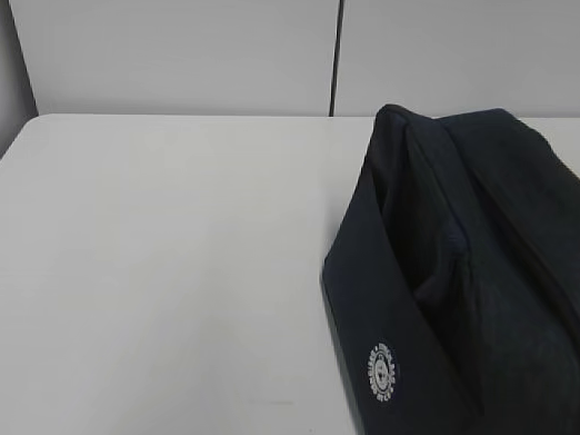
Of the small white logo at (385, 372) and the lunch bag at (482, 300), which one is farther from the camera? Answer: The small white logo
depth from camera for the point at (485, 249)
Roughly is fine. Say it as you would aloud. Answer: Twenty-nine centimetres
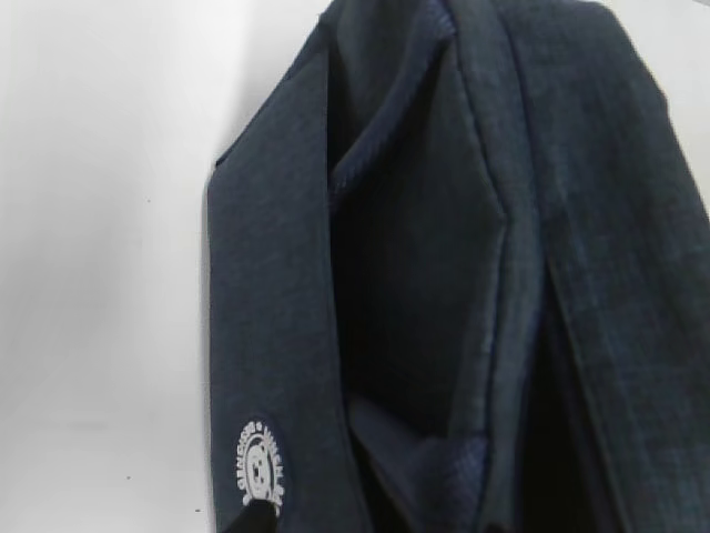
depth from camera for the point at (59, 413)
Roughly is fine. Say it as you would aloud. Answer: Twenty-six centimetres
